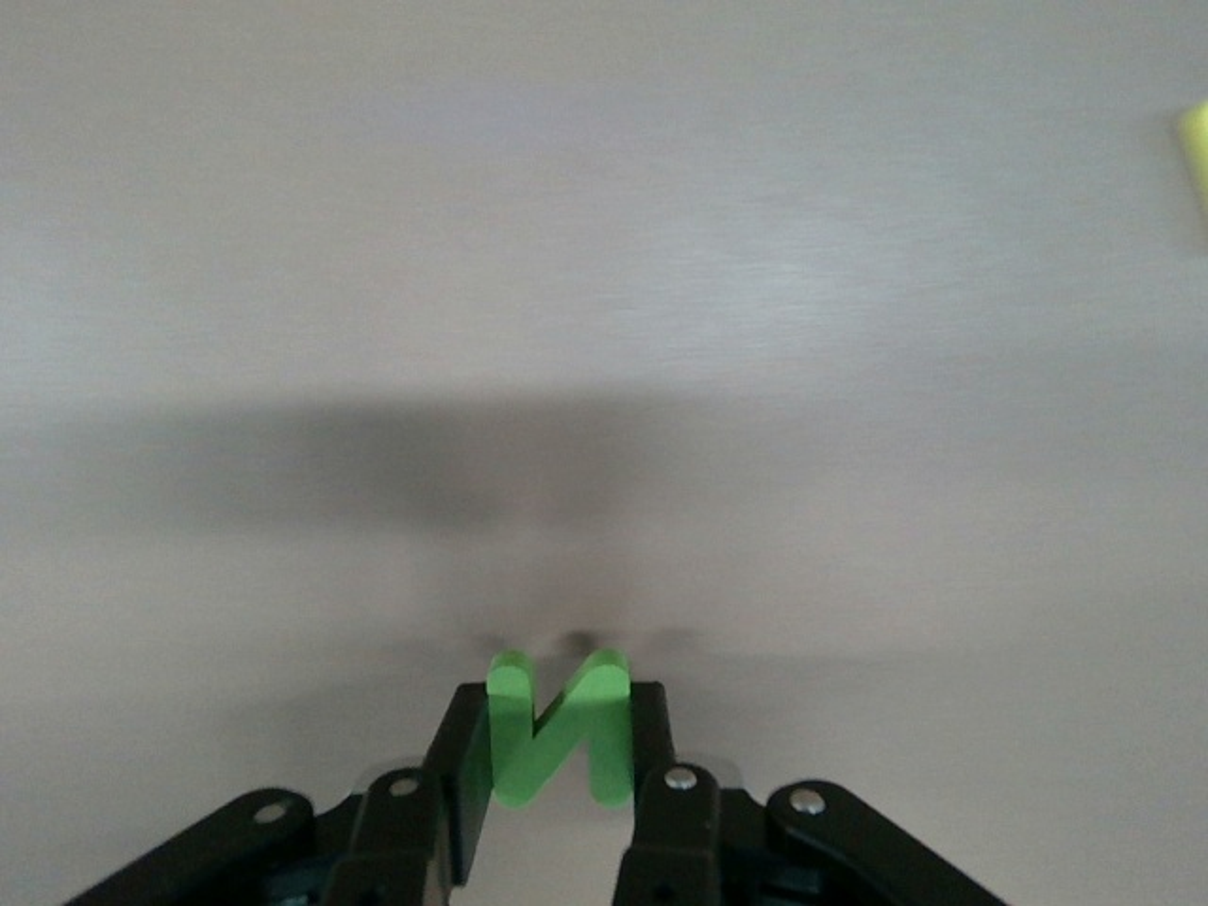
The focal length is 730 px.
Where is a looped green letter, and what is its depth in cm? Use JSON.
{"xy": [531, 746], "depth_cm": 14.5}
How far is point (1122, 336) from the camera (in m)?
0.16
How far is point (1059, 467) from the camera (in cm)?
16.6
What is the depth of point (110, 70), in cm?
15.6
